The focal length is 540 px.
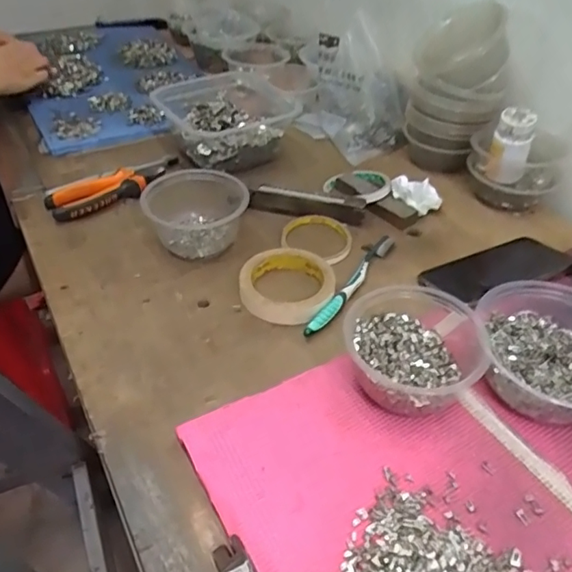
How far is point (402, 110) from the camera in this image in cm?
78.4

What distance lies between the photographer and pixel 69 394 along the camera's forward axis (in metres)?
1.321

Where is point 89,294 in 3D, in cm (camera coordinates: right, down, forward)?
(-20.6, 0.9, 56.5)

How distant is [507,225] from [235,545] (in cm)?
50.1

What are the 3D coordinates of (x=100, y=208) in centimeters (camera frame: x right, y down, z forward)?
(-22.3, -9.4, 64.9)

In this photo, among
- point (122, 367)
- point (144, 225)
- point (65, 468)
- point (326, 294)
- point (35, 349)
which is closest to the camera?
point (122, 367)

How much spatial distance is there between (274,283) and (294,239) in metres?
0.089

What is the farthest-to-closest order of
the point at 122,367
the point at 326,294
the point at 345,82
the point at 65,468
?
the point at 65,468 > the point at 345,82 > the point at 326,294 > the point at 122,367

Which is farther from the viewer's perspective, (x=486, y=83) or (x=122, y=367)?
(x=486, y=83)

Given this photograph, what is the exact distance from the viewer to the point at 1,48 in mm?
822

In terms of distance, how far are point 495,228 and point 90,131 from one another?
1.915ft

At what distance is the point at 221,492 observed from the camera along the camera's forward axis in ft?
1.280

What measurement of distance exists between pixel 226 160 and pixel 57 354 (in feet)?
2.884

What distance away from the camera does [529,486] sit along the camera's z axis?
15.86 inches

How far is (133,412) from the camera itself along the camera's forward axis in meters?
0.456

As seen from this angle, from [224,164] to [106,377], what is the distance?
1.140ft

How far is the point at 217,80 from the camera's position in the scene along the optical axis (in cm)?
81.2

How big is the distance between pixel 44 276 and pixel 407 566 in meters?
0.448

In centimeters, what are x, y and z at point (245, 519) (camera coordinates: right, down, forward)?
(-2.9, 16.4, 37.8)

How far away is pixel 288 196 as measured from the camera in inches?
26.27

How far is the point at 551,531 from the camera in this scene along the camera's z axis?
1.239 feet

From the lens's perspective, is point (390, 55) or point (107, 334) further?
point (390, 55)
